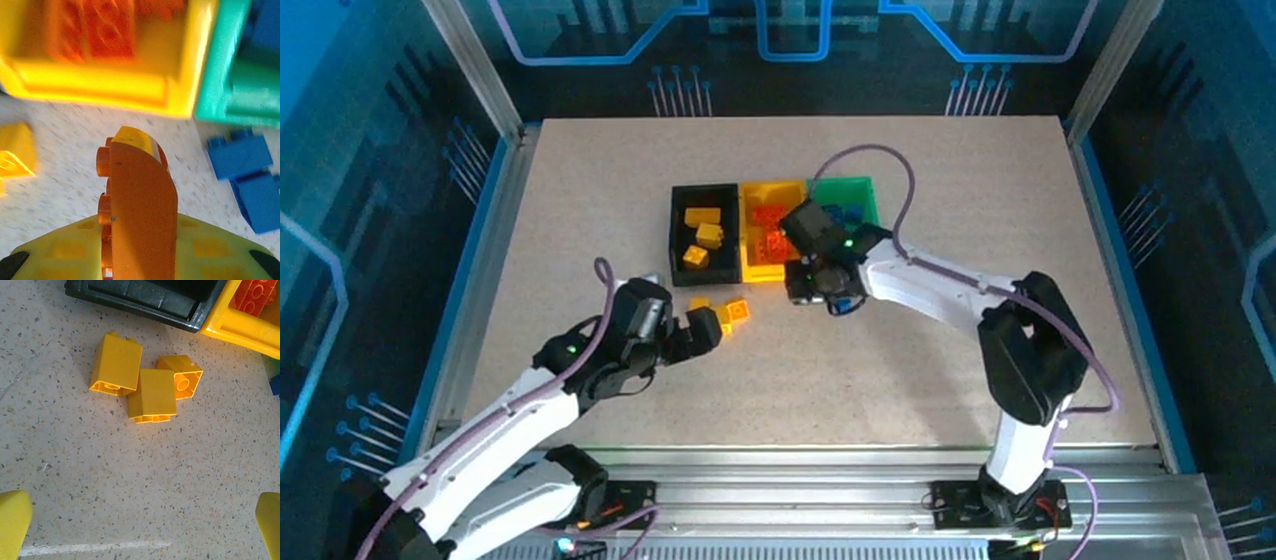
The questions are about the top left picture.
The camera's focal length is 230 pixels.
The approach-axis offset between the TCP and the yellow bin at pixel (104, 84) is 6.5 cm.
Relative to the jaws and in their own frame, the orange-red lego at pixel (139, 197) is 0.0 cm right, 2.4 cm up and 1.1 cm back.
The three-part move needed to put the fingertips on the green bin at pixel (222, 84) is 4.1 cm right, 4.7 cm up and 4.3 cm forward.
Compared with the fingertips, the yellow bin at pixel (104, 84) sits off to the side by 1.9 cm left.
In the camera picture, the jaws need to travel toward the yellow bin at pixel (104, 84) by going up.
